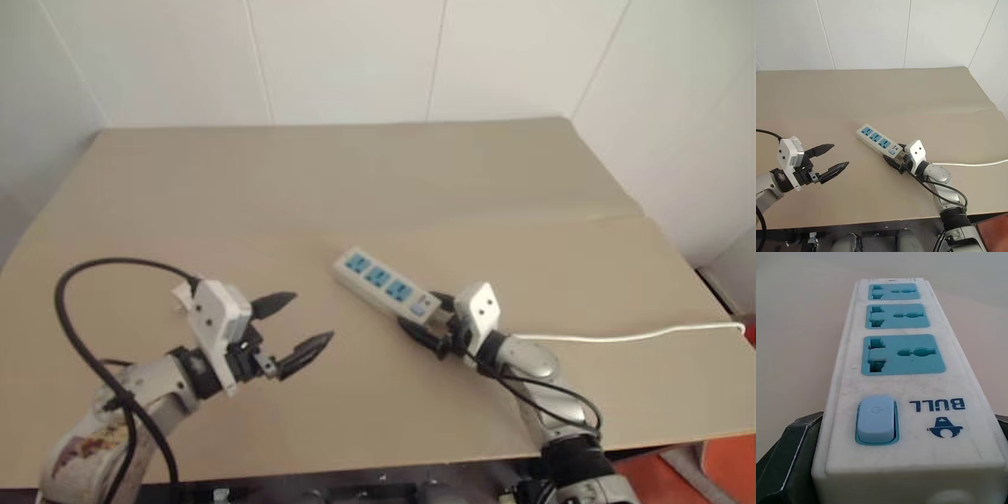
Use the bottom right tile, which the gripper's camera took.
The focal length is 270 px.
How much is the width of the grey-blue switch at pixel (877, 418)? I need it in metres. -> 0.01 metres
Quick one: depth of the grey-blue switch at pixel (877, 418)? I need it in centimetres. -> 7 centimetres
